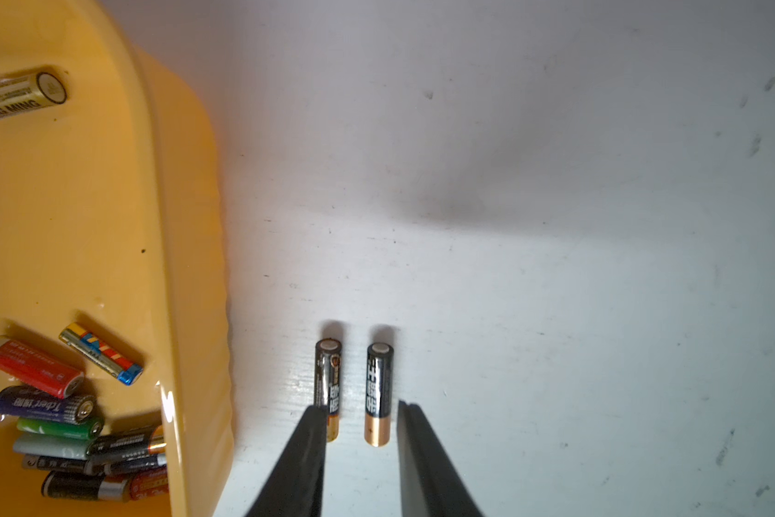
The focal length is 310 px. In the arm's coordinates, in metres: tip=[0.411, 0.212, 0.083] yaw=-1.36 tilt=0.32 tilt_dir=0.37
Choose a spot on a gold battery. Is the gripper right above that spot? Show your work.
Gold battery: pixel (27, 92)
Going straight down, the gripper lands at: (364, 328)
Offset right in the picture ≈ -0.151 m
Offset up in the picture ≈ 0.105 m
Picture right, in the arm's axes = (cos(yaw), sin(yaw)) = (cos(-1.36), sin(-1.36)) = (0.209, -0.978)
Picture up, in the arm's axes = (-sin(yaw), cos(yaw)) = (0.978, 0.209)
Move = offset right · picture right + offset up · picture up = -0.151 · (0.209, -0.978) + 0.105 · (0.978, 0.209) = (0.071, 0.170) m
New position = tip + move = (0.411, 0.212) + (0.071, 0.170) = (0.482, 0.382) m
Length of the move = √(0.071² + 0.170²) = 0.184 m
Lined up (within 0.02 m)? 0.184 ≥ 0.02, so no
